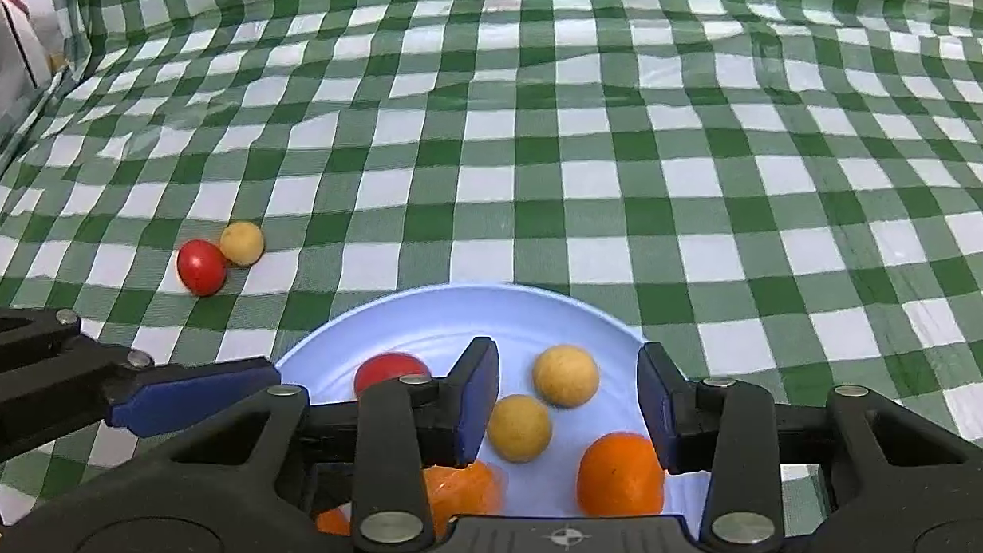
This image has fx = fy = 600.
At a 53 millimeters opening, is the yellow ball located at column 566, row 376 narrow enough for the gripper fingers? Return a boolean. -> True
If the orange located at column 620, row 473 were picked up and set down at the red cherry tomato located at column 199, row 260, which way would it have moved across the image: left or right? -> Left
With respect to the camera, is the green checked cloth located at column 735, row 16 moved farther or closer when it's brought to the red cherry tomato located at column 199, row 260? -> Closer
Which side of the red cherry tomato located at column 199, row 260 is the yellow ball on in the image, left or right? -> Right
